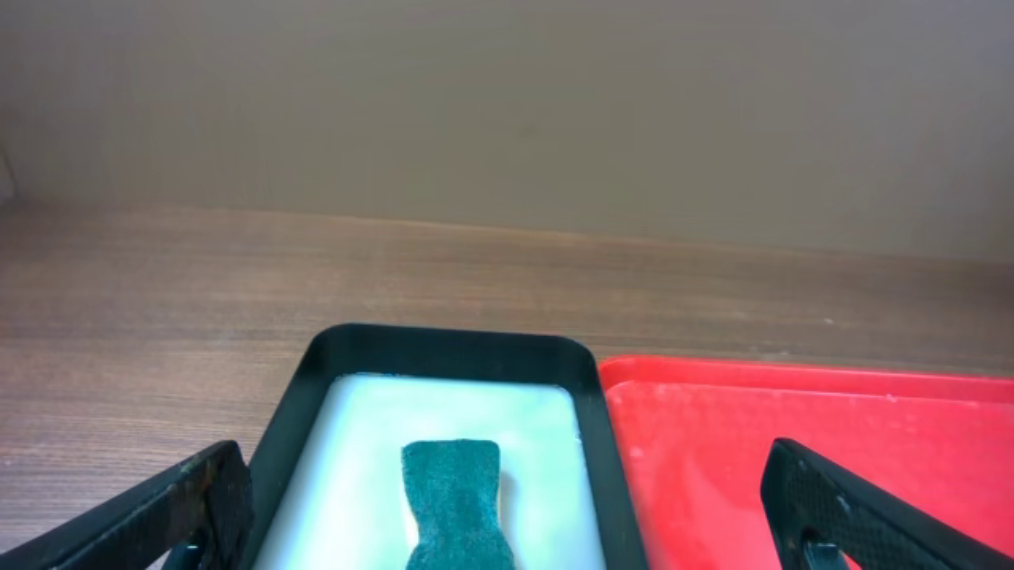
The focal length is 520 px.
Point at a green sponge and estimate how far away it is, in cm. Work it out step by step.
Pixel: (449, 467)
Edge pixels: (411, 508), (496, 504)
Size in the image = √((496 - 411)² + (508 - 504)²) = 85 px
True size ≈ 4.3 cm
Distance = focal length · true size / size in the image = 520 · 4.3 / 85 = 26.3 cm
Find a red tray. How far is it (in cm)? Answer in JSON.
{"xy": [913, 428], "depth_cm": 36.9}
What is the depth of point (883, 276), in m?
0.599
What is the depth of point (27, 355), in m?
0.359
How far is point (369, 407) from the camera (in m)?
0.338
